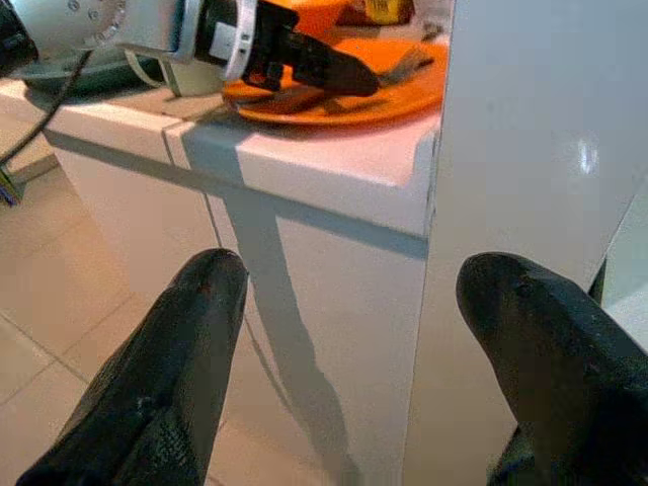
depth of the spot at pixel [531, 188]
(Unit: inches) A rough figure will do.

Maybe 8 inches.

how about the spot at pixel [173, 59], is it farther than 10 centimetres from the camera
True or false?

true

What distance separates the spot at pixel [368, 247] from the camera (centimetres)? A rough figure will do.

It's about 30 centimetres away.

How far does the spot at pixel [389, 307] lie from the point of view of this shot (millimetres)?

Approximately 332 millimetres.

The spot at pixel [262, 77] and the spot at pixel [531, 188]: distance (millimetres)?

It comes to 204 millimetres.

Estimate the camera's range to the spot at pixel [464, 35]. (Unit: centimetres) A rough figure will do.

About 17 centimetres.

